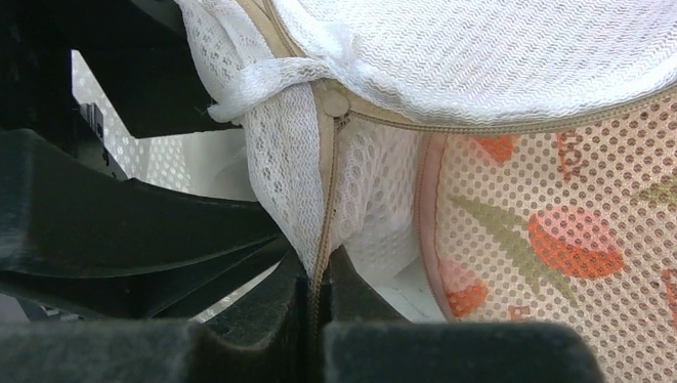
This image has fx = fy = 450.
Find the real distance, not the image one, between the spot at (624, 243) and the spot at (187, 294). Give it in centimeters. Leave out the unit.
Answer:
13.5
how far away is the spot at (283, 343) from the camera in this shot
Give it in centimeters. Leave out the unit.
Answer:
6.5
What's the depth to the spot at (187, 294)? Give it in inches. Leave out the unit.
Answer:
5.6
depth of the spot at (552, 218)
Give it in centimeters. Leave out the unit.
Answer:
14.1
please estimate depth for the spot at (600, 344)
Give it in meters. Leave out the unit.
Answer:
0.136
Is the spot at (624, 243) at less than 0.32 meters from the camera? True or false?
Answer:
true
